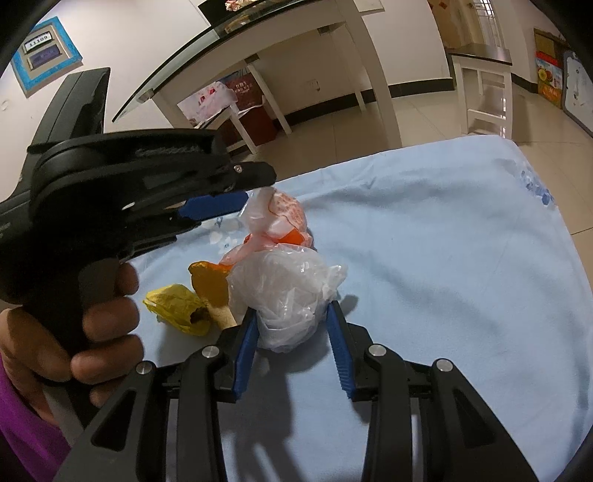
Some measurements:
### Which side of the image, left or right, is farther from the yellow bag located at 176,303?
right

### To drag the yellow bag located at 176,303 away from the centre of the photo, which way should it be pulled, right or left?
left

